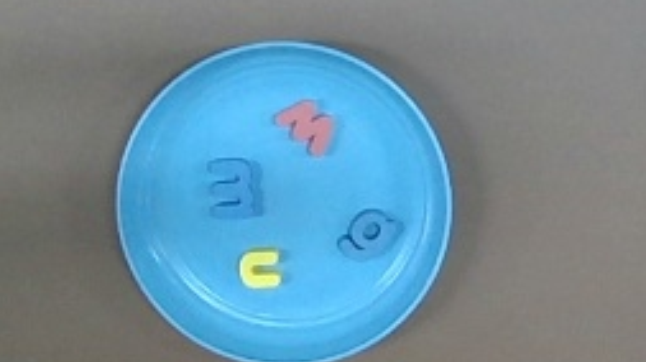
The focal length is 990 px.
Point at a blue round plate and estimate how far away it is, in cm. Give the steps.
Pixel: (284, 182)
Endpoints: (118, 203), (450, 203)
Size in pixels = 450 − 118 = 332 px
Physical size ≈ 19.6 cm
Distance = focal length × physical size ÷ size in pixels = 990 × 19.6 ÷ 332 = 58.4 cm
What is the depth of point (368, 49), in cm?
59.4
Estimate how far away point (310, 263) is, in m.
0.605
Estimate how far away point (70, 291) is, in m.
0.610
